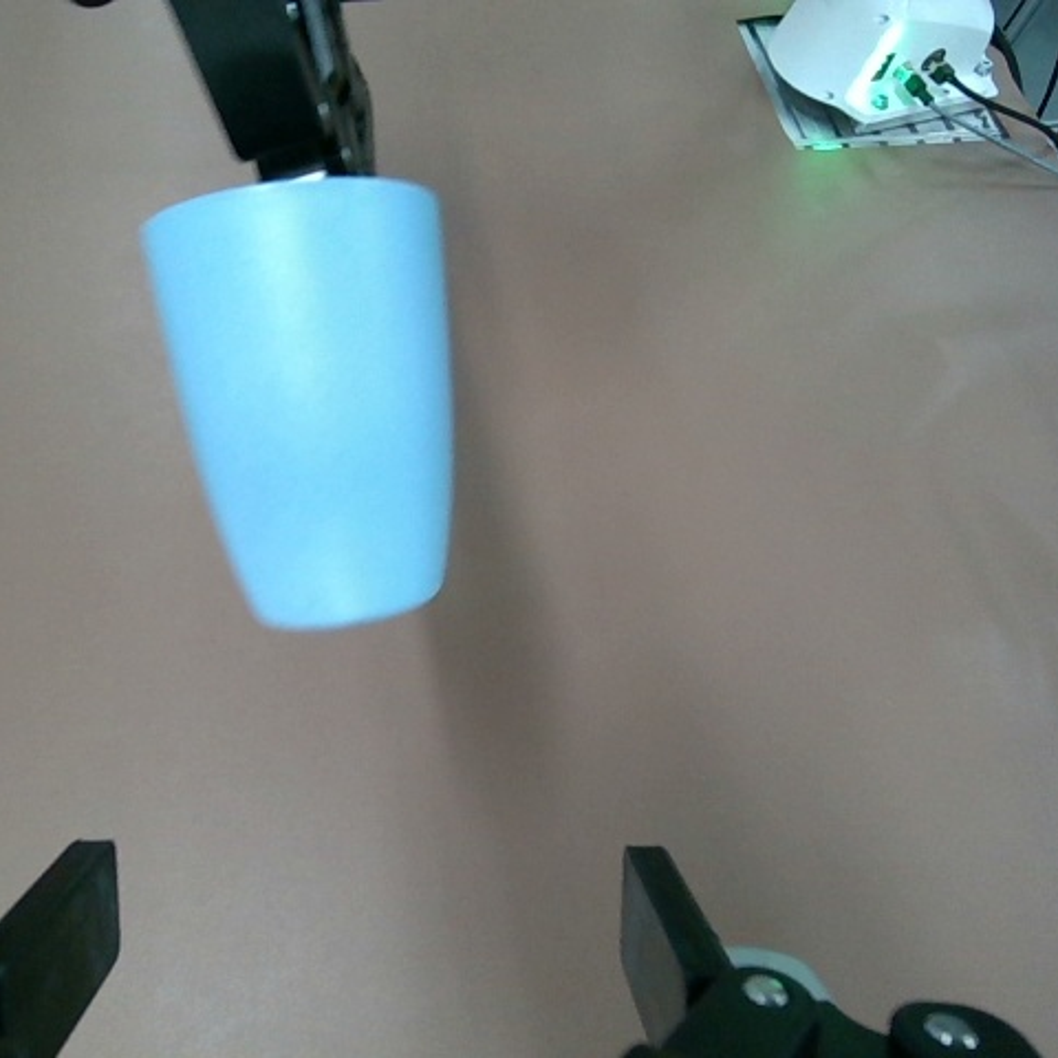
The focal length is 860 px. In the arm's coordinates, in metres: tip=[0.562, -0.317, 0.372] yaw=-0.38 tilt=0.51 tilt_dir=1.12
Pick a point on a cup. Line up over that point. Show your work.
Cup: pixel (311, 397)
Going straight down, the gripper lands at: (393, 904)
Error right in the image ≈ -0.024 m
Error up in the image ≈ 0.147 m
Image right, in the arm's axes = (cos(yaw), sin(yaw)) = (cos(-0.38), sin(-0.38)) = (0.929, -0.371)
Image up, in the arm's axes = (-sin(yaw), cos(yaw)) = (0.371, 0.929)
Move = error right × image right + error up × image up = -0.024 × (0.929, -0.371) + 0.147 × (0.371, 0.929) = (0.032, 0.145) m
Target = tip + move = (0.562, -0.317) + (0.032, 0.145) = (0.594, -0.172) m
Distance to move = √(0.032² + 0.145²) = 0.148 m
Lined up before the move (within 0.02 m)? 0.148 ≥ 0.02, so no
